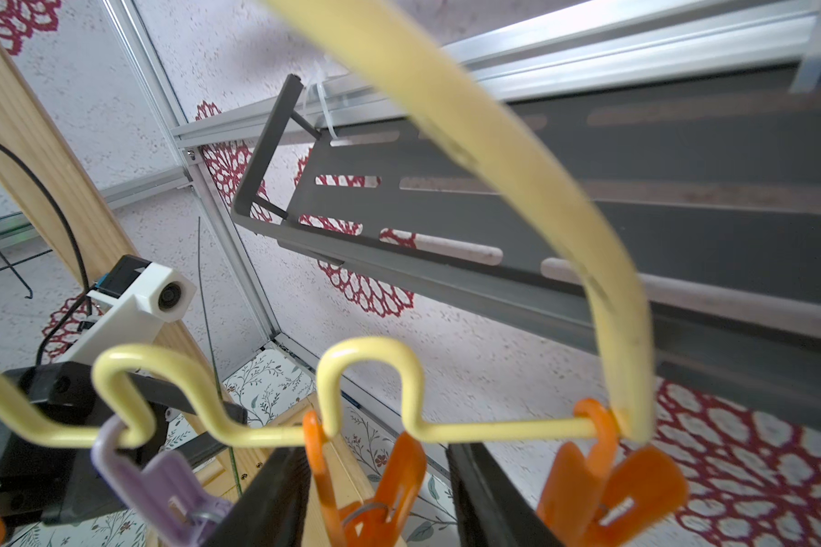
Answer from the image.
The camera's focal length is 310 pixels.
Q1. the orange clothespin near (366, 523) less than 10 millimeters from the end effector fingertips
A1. no

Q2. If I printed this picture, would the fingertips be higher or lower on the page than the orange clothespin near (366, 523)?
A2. higher

